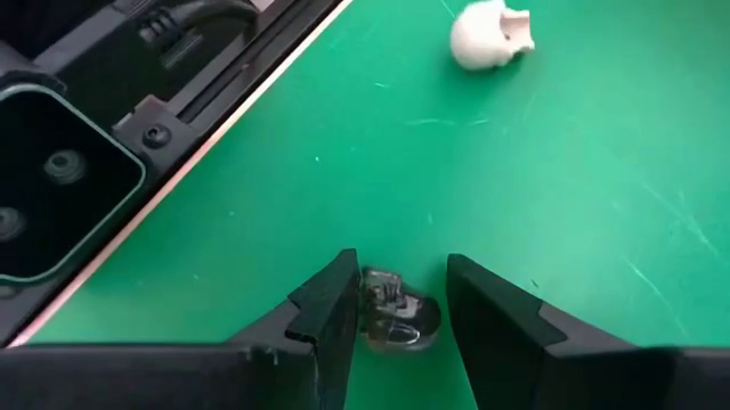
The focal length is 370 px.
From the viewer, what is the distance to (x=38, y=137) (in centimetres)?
7.9

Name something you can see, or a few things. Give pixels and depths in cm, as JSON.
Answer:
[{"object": "white skull trinket", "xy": [491, 34], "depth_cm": 11.7}]

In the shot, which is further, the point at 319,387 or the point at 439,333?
the point at 439,333

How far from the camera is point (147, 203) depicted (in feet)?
0.372

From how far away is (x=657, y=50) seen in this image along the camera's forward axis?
5.32 inches

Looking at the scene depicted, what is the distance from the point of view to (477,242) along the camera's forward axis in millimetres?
112

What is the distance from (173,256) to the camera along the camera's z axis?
0.357 ft

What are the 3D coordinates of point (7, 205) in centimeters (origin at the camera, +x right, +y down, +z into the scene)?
(-8.0, 0.0, 8.1)

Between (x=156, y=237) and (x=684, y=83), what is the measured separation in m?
0.185

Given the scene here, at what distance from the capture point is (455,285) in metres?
0.093

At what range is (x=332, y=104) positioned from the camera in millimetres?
126

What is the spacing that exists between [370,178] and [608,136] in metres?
0.082

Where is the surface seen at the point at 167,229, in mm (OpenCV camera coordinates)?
(-61, 7, 111)

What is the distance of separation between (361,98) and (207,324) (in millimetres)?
85

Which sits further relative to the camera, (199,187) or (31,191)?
(199,187)

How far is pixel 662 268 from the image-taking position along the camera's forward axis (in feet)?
0.362

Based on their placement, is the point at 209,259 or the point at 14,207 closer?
the point at 14,207

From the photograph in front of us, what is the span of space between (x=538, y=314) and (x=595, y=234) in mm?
61
